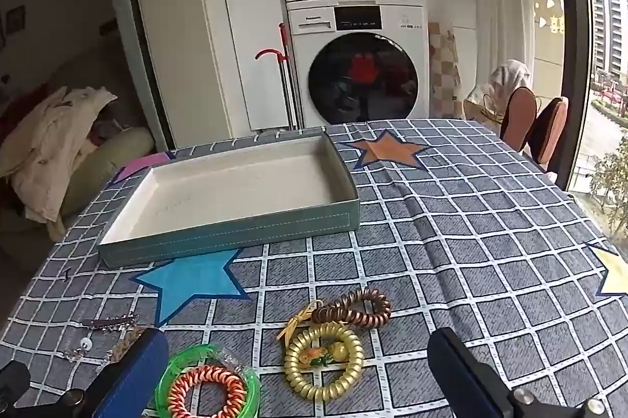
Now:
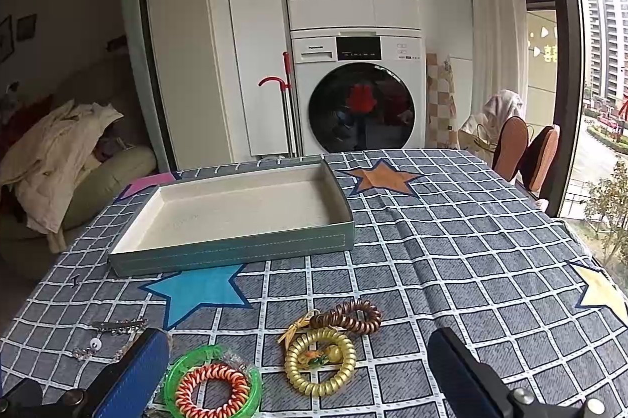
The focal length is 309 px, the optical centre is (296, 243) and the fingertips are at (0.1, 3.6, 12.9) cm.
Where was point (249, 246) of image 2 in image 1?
[246, 229]
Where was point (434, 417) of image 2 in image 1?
out of view
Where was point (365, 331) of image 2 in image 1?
[373, 325]
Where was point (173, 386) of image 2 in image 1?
[165, 391]
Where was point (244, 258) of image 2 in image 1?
[241, 242]
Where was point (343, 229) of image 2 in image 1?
[347, 208]
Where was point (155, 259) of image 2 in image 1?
[147, 248]
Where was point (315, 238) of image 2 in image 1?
[317, 219]
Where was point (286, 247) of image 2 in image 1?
[285, 229]
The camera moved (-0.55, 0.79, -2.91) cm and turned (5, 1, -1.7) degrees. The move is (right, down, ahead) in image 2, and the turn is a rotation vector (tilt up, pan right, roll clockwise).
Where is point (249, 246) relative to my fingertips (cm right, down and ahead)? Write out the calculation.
In image 1: (246, 229)
Lens distortion: small
With the camera's turn undone = (246, 229) rotated by (-5, -1, 1.7) degrees = (241, 254)
Parallax in x = 241 - 249 = -8 px, too small to triangulate
Depth by eye: about 32.3 cm
Right of the camera = (x - centre x) * depth / focal length = (249 - 296) * 32.3 / 309 = -4.9 cm
Down from the camera = (y - centre y) * depth / focal length = (246 - 243) * 32.3 / 309 = 0.3 cm
From the fingertips = (right, down, depth) - fingertips = (-4.9, 0.3, 32.3) - (0.1, 3.6, 12.9) = (-5.0, -3.3, 19.4) cm
Would the fingertips close on that exact spot? no
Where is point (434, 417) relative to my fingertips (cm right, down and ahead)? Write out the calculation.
In image 1: out of view, so can't triangulate
Depth by eye: about 16.9 cm
Right of the camera: about 9.3 cm
Down from the camera: about 11.7 cm
From the fingertips = (right, down, depth) - fingertips = (9.3, 11.7, 16.9) - (0.1, 3.6, 12.9) = (9.2, 8.1, 4.0) cm
Would the fingertips close on that exact spot? no
